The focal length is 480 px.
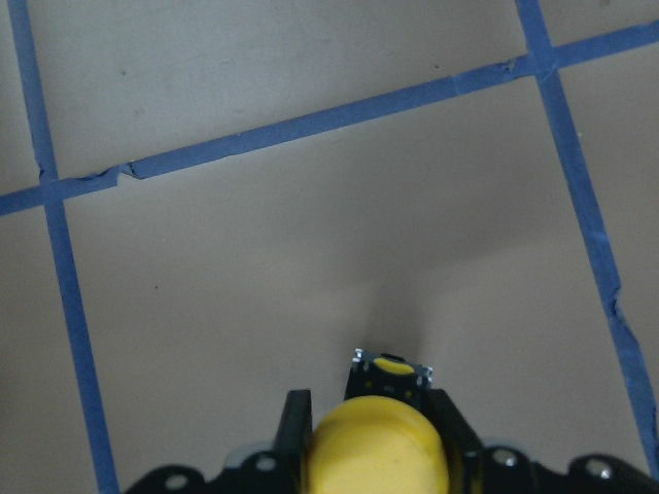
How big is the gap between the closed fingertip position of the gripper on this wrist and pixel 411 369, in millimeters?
23

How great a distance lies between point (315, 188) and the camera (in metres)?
0.222

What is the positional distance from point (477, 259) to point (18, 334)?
0.223 metres

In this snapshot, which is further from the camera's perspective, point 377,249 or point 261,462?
point 377,249

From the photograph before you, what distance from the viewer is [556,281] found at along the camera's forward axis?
0.207 meters

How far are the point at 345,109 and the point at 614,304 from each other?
0.478ft

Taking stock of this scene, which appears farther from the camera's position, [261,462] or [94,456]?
[94,456]

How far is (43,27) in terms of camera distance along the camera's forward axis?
0.244 m

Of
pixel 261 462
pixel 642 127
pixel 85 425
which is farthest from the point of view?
pixel 85 425

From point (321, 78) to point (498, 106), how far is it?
0.082m

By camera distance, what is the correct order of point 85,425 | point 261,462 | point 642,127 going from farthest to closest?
point 85,425 > point 642,127 > point 261,462

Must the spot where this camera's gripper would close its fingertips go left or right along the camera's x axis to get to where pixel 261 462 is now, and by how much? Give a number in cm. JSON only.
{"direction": "left", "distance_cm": 2.8}

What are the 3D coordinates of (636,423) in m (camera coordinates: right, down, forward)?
(0.128, 0.074, 0.200)

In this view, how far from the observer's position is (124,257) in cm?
23.1

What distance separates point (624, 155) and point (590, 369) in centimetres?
9.4

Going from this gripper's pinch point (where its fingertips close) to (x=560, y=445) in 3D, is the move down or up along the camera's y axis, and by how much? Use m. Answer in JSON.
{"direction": "down", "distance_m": 0.026}

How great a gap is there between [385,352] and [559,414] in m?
0.078

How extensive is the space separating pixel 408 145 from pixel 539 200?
0.062 metres

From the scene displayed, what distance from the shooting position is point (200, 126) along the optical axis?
0.231 meters

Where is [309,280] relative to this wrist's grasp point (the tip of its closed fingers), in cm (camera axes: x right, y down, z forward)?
(-2.2, -4.2, 5.9)

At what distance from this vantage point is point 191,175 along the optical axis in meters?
0.230

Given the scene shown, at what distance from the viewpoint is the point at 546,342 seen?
0.676 feet

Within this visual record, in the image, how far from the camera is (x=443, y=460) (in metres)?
0.133

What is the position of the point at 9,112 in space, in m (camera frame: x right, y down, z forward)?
(-0.164, -0.069, 0.243)

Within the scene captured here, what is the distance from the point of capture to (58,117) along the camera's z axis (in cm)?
24.0

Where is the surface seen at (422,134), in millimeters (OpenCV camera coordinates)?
(41, -51, 218)
